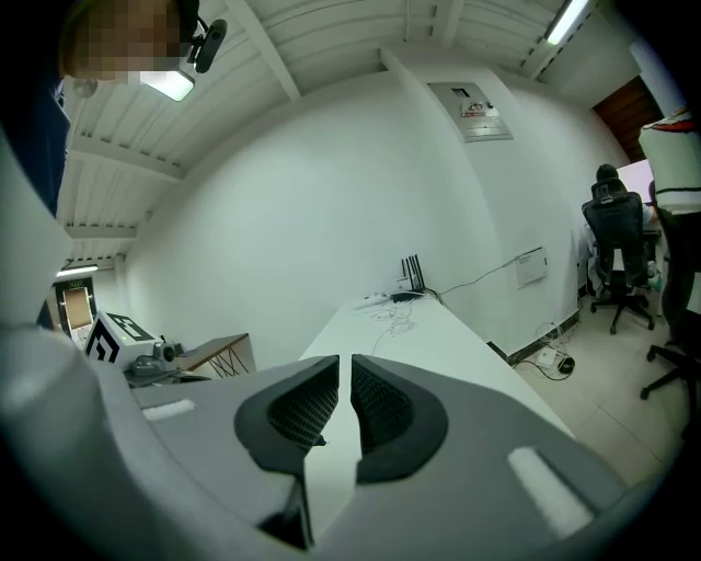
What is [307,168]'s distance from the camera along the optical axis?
1.12m

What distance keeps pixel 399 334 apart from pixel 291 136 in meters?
1.63

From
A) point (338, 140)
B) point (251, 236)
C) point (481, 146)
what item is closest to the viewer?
point (481, 146)

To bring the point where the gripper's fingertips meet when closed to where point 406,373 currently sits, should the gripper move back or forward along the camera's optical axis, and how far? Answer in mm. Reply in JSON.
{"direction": "back", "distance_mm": 28}

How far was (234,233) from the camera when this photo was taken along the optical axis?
126.0 centimetres

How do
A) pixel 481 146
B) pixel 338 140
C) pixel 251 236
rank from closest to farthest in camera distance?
pixel 481 146, pixel 338 140, pixel 251 236

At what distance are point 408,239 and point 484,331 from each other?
32.68 inches

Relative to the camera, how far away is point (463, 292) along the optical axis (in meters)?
0.91

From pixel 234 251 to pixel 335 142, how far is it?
122.3 cm

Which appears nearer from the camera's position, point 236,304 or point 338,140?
point 338,140

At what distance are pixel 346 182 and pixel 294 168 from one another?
45.4 centimetres

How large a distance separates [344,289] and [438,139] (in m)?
1.30

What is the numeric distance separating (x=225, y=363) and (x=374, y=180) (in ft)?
6.86

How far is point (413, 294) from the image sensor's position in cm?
84.0

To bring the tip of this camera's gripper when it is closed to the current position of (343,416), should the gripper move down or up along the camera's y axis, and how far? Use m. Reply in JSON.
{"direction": "down", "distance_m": 0.240}

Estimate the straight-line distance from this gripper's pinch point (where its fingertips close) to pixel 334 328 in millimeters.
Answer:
748

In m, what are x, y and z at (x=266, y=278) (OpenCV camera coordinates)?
(-0.660, 0.027, 1.255)

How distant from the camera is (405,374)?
0.08 metres

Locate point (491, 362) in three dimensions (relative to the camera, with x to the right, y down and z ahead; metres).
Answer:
(0.307, 0.187, 0.266)

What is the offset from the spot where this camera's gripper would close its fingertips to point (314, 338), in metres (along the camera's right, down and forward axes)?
(-0.257, 0.441, 1.136)

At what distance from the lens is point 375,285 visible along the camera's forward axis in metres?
1.15

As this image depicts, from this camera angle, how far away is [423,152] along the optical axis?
0.98m

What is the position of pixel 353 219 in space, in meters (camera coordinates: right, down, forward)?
(0.033, -0.391, 1.121)

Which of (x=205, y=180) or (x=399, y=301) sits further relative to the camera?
(x=205, y=180)

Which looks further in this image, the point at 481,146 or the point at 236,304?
the point at 236,304

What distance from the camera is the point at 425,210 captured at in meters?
1.04

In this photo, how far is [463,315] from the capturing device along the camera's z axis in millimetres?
915
